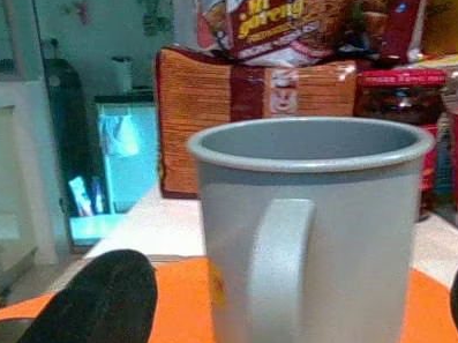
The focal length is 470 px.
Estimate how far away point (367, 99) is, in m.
0.33
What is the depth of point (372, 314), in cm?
14.7
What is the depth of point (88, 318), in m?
0.07
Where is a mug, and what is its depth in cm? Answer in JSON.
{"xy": [310, 199], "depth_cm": 12.9}
